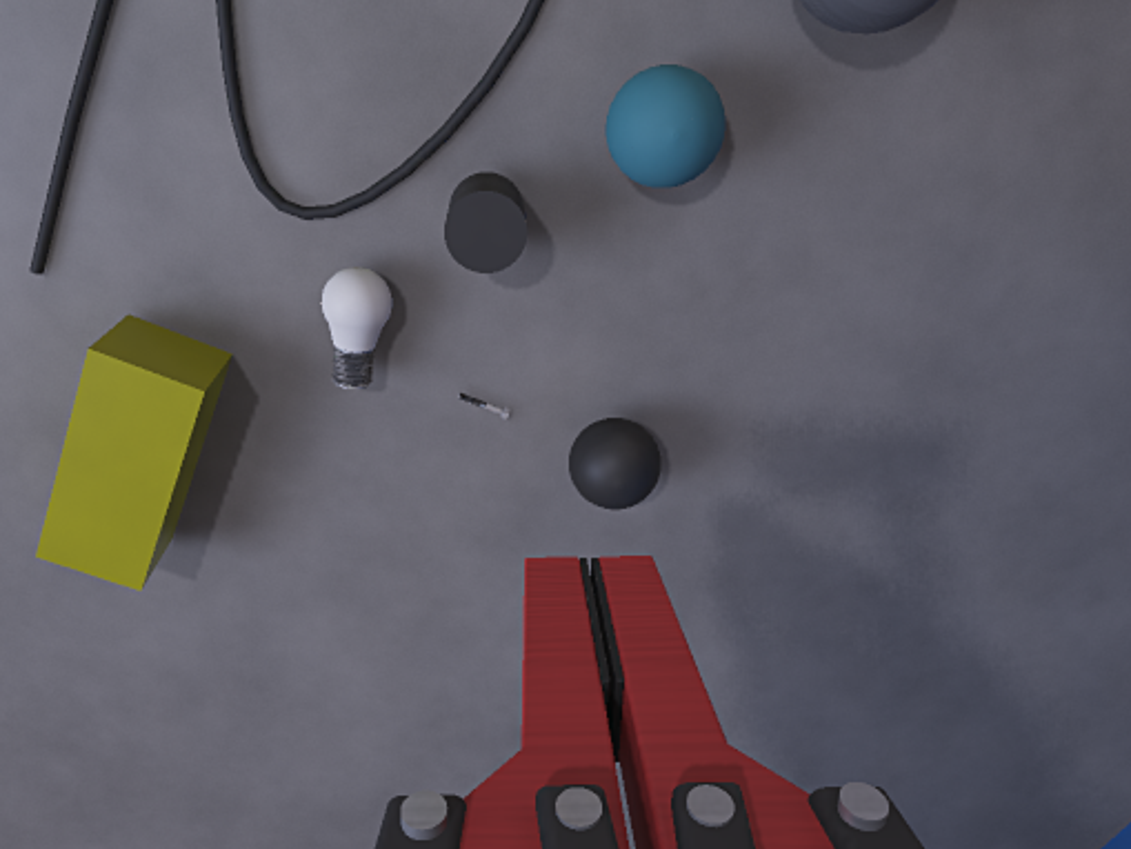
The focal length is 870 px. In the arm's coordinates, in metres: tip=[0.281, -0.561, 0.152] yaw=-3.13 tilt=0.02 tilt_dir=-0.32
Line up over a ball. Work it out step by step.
Ball: at (665, 125)
Where the gripper would land: (528, 223)
Gap right in the image ≈ 0.044 m
Gap up in the image ≈ 0.042 m
Image right, in the arm's axes = (cos(yaw), sin(yaw)) = (cos(-3.13), sin(-3.13)) = (-1.000, -0.012)
Image up, in the arm's axes = (-sin(yaw), cos(yaw)) = (0.012, -1.000)
Move = gap right × image right + gap up × image up = 0.044 × (-1.000, -0.012) + 0.042 × (0.012, -1.000) = (-0.043, -0.043) m
Goal = tip + move = (0.281, -0.561) + (-0.043, -0.043) = (0.238, -0.604) m
Distance to move = √((-0.043)² + (-0.043)²) = 0.061 m
Lined up to begin with (within 0.02 m)? 0.061 ≥ 0.02, so no
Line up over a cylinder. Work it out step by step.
Cylinder: at (485, 223)
Where the gripper would land: (528, 223)
Gap right in the image ≈ -0.017 m
Gap up in the image ≈ 0.008 m
Image right, in the arm's axes = (cos(yaw), sin(yaw)) = (cos(-3.13), sin(-3.13)) = (-1.000, -0.012)
Image up, in the arm's axes = (-sin(yaw), cos(yaw)) = (0.012, -1.000)
Move = gap right × image right + gap up × image up = -0.017 × (-1.000, -0.012) + 0.008 × (0.012, -1.000) = (0.017, -0.008) m
Goal = tip + move = (0.281, -0.561) + (0.017, -0.008) = (0.298, -0.569) m
Distance to move = √(0.017² + (-0.008)²) = 0.019 m
Lined up to begin with (within 0.02 m)? 0.019 < 0.02, so yes
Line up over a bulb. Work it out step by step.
Bulb: at (356, 323)
Where the gripper would land: (528, 223)
Gap right in the image ≈ -0.068 m
Gap up in the image ≈ -0.033 m
Image right, in the arm's axes = (cos(yaw), sin(yaw)) = (cos(-3.13), sin(-3.13)) = (-1.000, -0.012)
Image up, in the arm's axes = (-sin(yaw), cos(yaw)) = (0.012, -1.000)
Move = gap right × image right + gap up × image up = -0.068 × (-1.000, -0.012) + (-0.033) × (0.012, -1.000) = (0.068, 0.034) m
Goal = tip + move = (0.281, -0.561) + (0.068, 0.034) = (0.349, -0.527) m
Distance to move = √(0.068² + 0.034²) = 0.076 m
Lined up to begin with (within 0.02 m)? 0.076 ≥ 0.02, so no
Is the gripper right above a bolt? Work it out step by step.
Bolt: at (485, 405)
Where the gripper would land: (528, 223)
Gap right in the image ≈ -0.019 m
Gap up in the image ≈ -0.080 m
Image right, in the arm's axes = (cos(yaw), sin(yaw)) = (cos(-3.13), sin(-3.13)) = (-1.000, -0.012)
Image up, in the arm's axes = (-sin(yaw), cos(yaw)) = (0.012, -1.000)
Move = gap right × image right + gap up × image up = -0.019 × (-1.000, -0.012) + (-0.080) × (0.012, -1.000) = (0.018, 0.080) m
Goal = tip + move = (0.281, -0.561) + (0.018, 0.080) = (0.299, -0.481) m
Distance to move = √(0.018² + 0.080²) = 0.082 m
Lined up (within 0.02 m)? 0.082 ≥ 0.02, so no
